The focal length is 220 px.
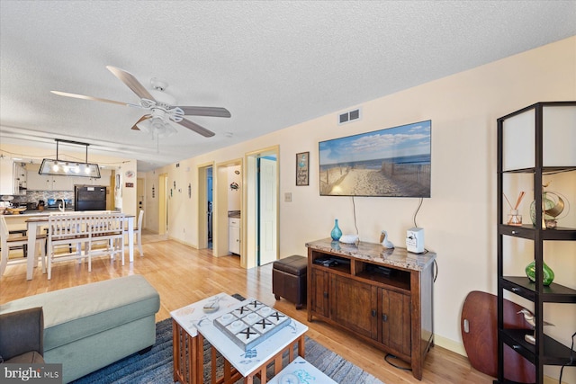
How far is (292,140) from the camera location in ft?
10.5

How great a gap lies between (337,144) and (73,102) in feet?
9.84

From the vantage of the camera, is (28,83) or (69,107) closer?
(28,83)

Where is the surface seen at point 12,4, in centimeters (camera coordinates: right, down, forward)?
(-148, -100, 116)

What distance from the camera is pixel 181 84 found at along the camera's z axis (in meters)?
2.02

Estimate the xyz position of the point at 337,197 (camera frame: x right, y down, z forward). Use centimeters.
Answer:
(61, 7, 266)

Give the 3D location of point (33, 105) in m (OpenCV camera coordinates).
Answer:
(-2.91, -0.99, 2.47)

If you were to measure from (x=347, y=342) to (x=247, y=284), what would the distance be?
1.72 meters

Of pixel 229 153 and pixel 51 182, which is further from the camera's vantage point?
pixel 51 182

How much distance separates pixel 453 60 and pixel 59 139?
5938 mm

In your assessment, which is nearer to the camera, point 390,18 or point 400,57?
point 390,18

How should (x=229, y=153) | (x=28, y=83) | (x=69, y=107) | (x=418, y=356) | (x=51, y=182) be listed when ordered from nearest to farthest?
(x=418, y=356) < (x=28, y=83) < (x=69, y=107) < (x=229, y=153) < (x=51, y=182)

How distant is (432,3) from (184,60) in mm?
1659

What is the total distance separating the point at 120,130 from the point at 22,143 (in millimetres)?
2770

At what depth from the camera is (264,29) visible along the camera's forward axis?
4.44 feet

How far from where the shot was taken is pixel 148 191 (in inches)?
328

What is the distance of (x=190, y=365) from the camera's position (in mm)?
1340

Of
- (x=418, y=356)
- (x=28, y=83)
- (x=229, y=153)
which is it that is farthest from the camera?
(x=229, y=153)

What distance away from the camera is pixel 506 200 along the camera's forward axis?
63.9 inches

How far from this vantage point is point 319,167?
9.03ft

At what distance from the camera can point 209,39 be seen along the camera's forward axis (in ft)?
4.71

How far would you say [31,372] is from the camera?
1050 millimetres

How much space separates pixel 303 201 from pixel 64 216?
424 centimetres
